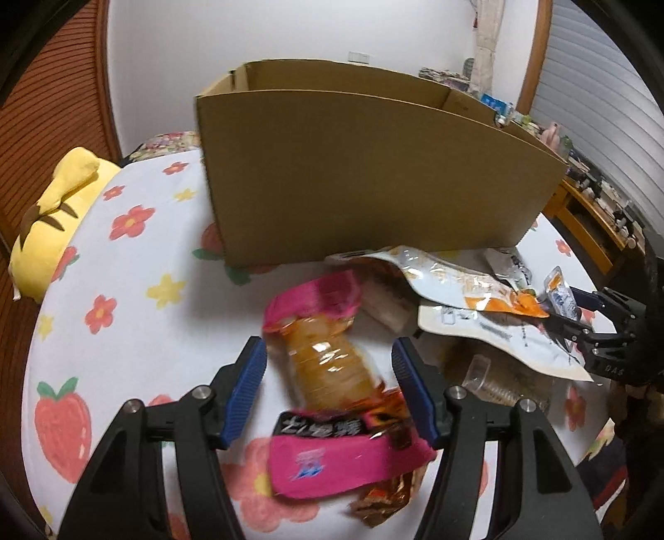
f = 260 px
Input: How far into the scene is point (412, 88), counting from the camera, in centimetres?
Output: 28.2
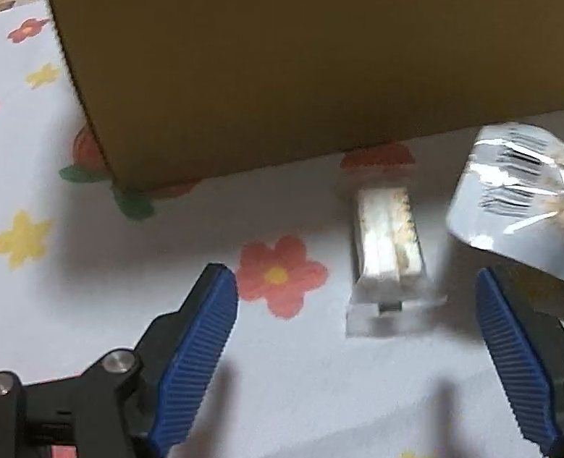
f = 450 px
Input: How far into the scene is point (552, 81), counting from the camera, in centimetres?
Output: 19.0
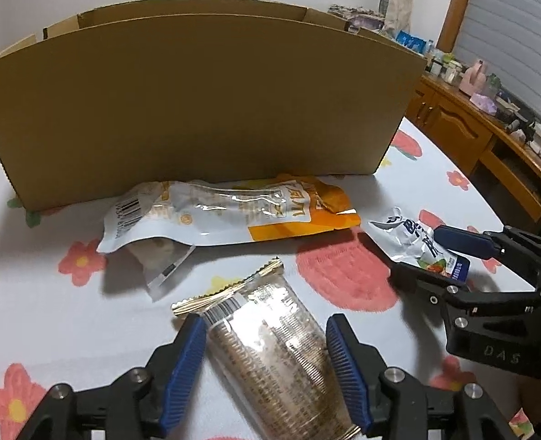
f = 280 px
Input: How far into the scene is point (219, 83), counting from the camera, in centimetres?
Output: 14.5
